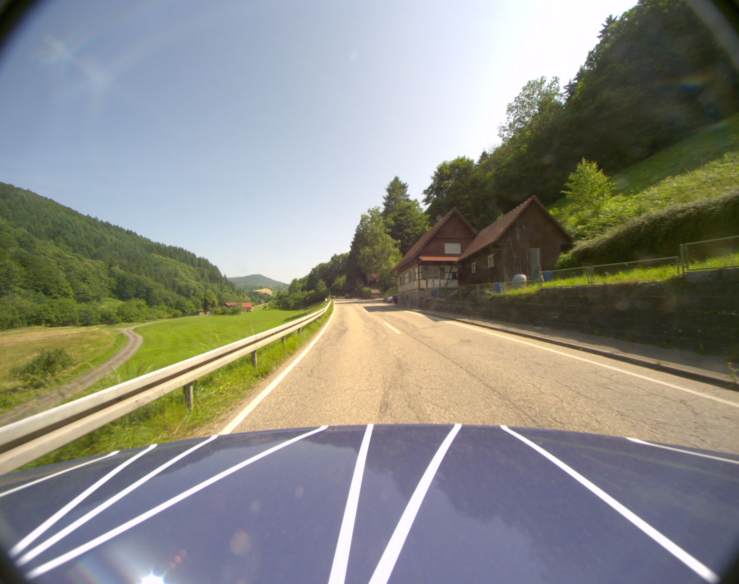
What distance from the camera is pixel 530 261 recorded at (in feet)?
46.4

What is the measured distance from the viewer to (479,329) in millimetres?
11062

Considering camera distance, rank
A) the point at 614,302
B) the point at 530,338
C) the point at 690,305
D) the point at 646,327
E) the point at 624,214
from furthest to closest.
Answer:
the point at 624,214, the point at 530,338, the point at 614,302, the point at 646,327, the point at 690,305

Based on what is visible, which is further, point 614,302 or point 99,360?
point 99,360

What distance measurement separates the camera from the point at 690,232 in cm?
833

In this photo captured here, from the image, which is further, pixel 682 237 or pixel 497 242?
pixel 497 242

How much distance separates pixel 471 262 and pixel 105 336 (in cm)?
10090

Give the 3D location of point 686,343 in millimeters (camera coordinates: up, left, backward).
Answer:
(-1028, -6700, -5505)

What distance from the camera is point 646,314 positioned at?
6.37m

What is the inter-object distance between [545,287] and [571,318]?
112 inches

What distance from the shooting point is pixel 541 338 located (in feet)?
27.1

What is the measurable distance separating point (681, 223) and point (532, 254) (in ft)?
18.6

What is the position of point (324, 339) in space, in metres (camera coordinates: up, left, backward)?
(-1.71, 1.80, -9.94)

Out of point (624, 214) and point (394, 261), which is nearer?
point (624, 214)

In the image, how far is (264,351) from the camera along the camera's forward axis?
19.0 feet

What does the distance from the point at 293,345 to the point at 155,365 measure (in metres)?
42.8

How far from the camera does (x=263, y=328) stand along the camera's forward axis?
226 ft

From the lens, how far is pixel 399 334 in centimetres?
1035

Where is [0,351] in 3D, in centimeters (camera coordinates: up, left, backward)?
(-1092, 7161, -5021)

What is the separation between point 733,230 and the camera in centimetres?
771

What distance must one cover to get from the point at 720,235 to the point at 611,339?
486 centimetres

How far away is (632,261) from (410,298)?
1630 centimetres

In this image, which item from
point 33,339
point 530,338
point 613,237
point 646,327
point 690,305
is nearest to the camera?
point 690,305
